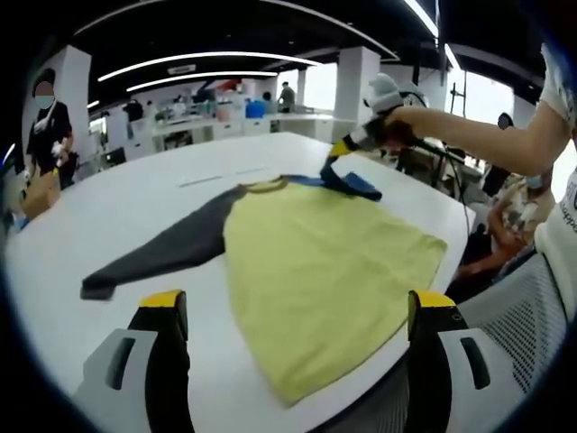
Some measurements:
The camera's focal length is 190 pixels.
How far away from the viewer does the spot at pixel (x=342, y=114) sit (inches)? Number only. 149
What's the camera's distance to the spot at pixel (x=174, y=304) (inches)? Number only. 3
Quick one: depth of the spot at pixel (x=338, y=276) (inches)? Number only. 10
From the camera, how far is the spot at pixel (x=213, y=280) (inches)? Number only. 9
Given 10 inches, is the spot at pixel (x=352, y=181) nearer the camera than that? Yes or no? No.
